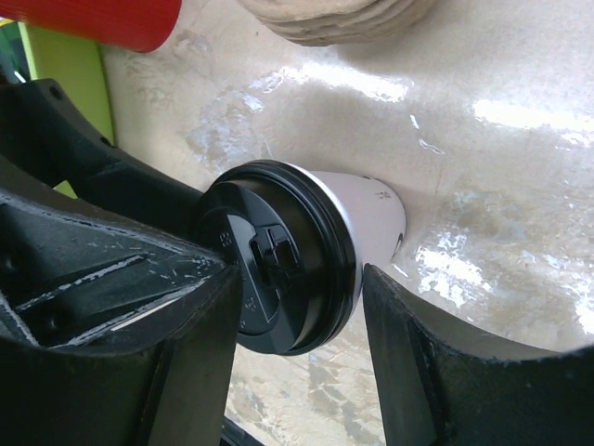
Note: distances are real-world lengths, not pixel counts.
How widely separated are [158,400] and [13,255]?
0.113 m

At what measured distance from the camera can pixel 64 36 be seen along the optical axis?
324 millimetres

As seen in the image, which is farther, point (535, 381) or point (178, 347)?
point (178, 347)

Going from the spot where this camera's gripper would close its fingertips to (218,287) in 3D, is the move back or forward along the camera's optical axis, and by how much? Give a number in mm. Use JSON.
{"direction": "back", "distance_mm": 36}

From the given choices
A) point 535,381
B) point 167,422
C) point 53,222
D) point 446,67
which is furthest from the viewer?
point 446,67

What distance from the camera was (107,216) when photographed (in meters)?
0.142

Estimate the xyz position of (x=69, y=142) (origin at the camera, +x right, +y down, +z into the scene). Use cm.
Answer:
(-12.0, -4.4, 18.4)

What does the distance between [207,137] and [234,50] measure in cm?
7.5

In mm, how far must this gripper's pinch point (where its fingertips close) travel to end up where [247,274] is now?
23

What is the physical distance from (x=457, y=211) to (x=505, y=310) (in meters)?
0.068

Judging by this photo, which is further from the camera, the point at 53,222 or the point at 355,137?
the point at 355,137

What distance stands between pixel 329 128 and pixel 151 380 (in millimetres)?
225

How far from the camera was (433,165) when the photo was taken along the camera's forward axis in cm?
22.9

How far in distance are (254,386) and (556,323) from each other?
0.257 m

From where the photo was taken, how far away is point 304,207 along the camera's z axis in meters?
0.142

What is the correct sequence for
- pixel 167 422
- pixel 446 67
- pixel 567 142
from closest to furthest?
pixel 167 422 → pixel 567 142 → pixel 446 67

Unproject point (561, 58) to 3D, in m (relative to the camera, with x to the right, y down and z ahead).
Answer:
(0.134, -0.089, 0.187)

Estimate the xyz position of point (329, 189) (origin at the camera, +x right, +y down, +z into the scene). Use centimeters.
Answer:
(1.1, -1.7, 15.5)

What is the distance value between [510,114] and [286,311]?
16.7 cm

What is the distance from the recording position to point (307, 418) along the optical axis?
322 millimetres

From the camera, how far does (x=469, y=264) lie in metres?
0.229

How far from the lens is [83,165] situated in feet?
0.616

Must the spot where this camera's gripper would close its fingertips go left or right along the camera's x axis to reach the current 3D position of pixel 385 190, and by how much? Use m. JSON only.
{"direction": "right", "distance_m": 0.053}

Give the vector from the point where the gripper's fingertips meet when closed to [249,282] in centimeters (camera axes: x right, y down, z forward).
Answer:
(-2.2, 0.5, 0.3)

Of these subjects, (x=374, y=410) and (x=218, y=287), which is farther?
(x=374, y=410)

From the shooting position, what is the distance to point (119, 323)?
147mm

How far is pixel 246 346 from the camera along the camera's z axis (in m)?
0.169
